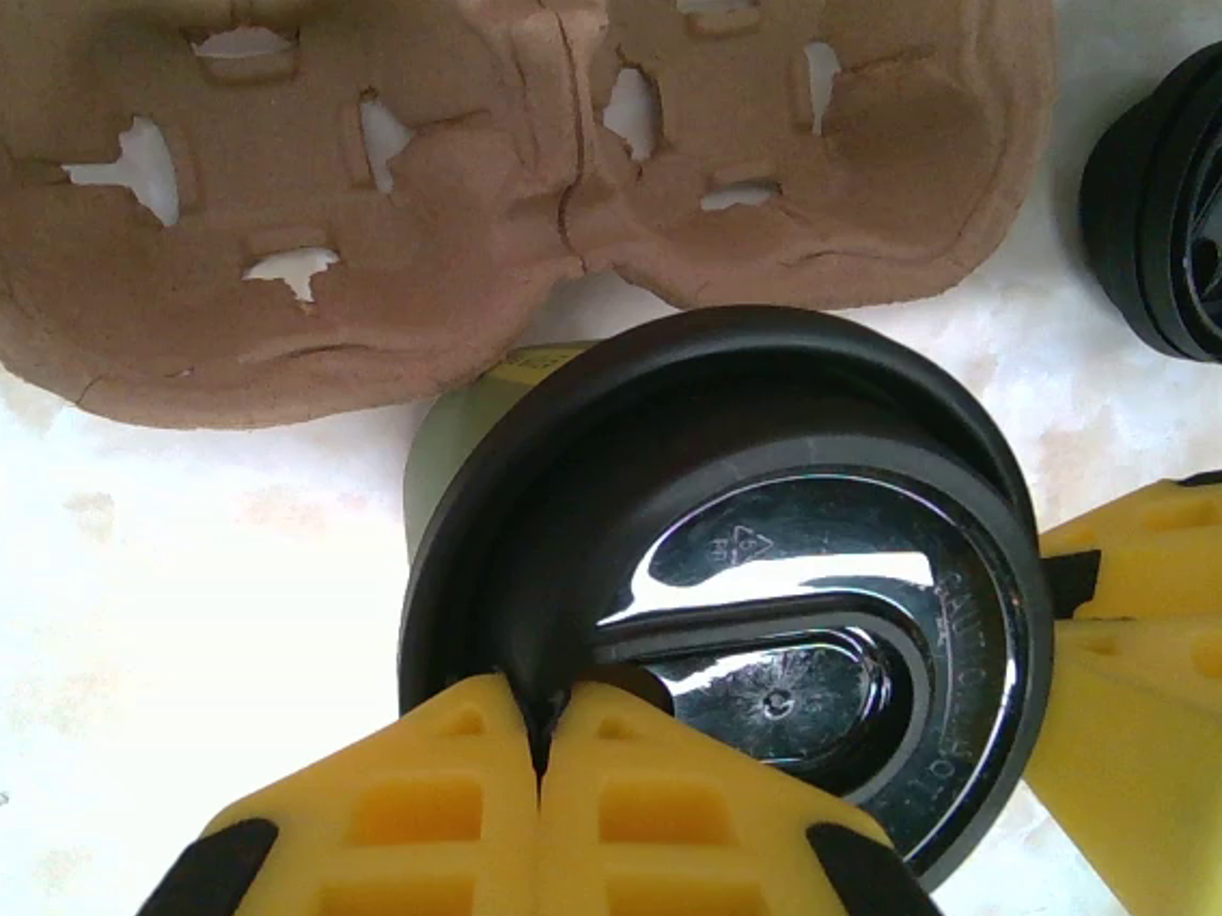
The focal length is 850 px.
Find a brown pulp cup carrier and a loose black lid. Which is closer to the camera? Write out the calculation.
Brown pulp cup carrier: at (466, 113), depth ≈ 17.8 cm
Loose black lid: at (1175, 199), depth ≈ 21.2 cm
Depths: 17.8 < 21.2
Closer to the camera: brown pulp cup carrier
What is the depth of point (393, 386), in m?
0.156
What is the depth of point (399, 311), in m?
0.164
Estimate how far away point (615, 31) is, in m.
0.201
